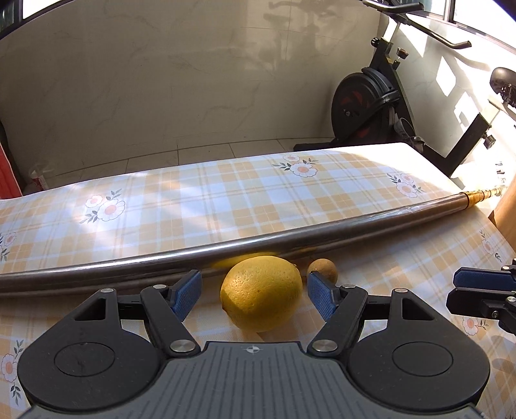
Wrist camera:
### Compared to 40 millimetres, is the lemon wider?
yes

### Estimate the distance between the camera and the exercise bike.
925 millimetres

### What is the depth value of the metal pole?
181 millimetres

